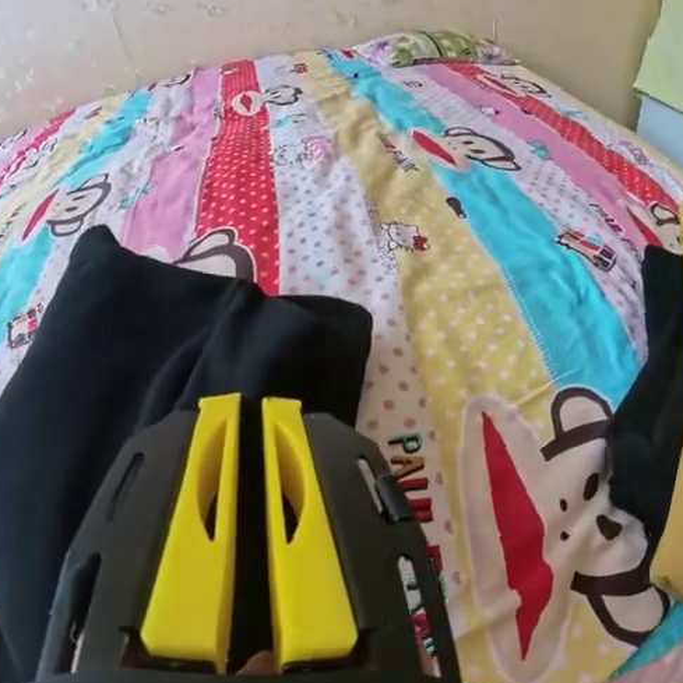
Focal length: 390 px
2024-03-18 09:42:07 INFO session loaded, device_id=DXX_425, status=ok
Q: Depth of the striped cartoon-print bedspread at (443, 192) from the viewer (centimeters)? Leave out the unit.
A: 44
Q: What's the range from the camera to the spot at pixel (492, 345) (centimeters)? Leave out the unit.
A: 29
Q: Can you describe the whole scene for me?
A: A bed with a colourful striped bedspread covered in cartoon monkey faces stands against a pale wall. Dark fabric items lie on it, and a black gripper with yellow fingers reaches in from the bottom of the view.
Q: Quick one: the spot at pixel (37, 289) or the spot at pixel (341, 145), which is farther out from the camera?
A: spot at pixel (341, 145)
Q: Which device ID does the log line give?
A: DXX_425
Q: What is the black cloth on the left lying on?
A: The patterned bedspread.
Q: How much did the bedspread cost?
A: The photo doesn't show what the bedspread cost, so I can't tell.
